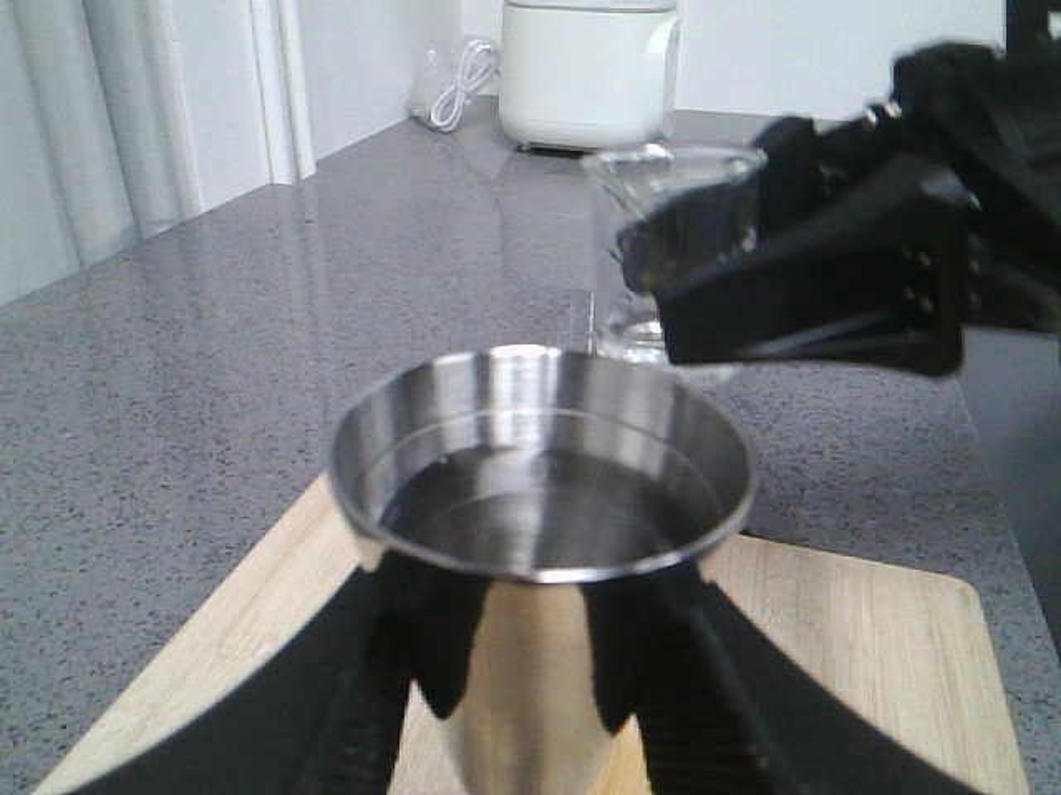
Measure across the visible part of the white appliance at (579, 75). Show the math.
Physical size ≈ 21.1 cm
Opposite edges: (501, 75), (675, 75)
Size in pixels = 675 - 501 = 174 px
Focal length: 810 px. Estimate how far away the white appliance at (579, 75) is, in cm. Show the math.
Distance from the camera = focal length · physical size / size in pixels = 810 · 21.1 / 174 = 98.2 cm
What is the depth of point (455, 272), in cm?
65.5
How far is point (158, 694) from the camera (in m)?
0.265
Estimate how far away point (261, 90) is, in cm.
80.8
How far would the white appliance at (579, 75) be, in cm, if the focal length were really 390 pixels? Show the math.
Distance from the camera = focal length · physical size / size in pixels = 390 · 21.1 / 174 = 47.3 cm
